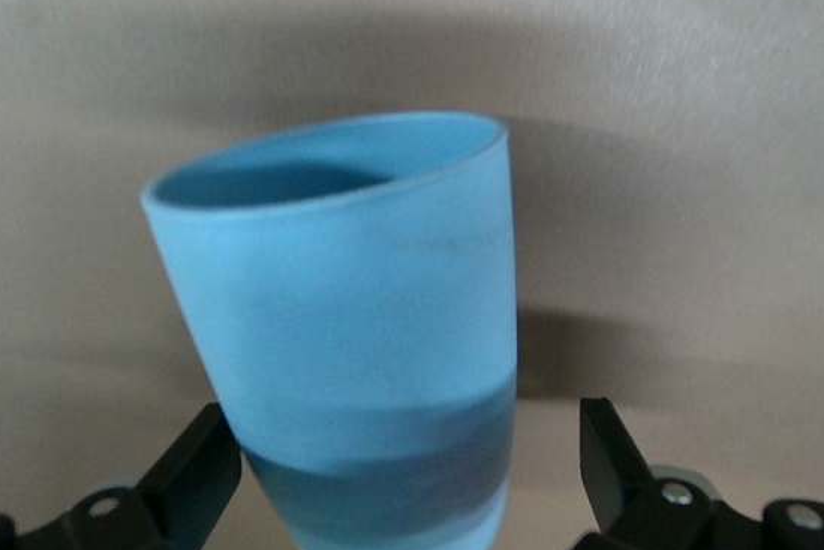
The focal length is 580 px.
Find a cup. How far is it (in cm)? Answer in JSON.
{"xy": [340, 285], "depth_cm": 9.8}
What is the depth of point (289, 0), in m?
0.15
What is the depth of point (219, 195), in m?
0.14
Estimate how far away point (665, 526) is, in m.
0.10
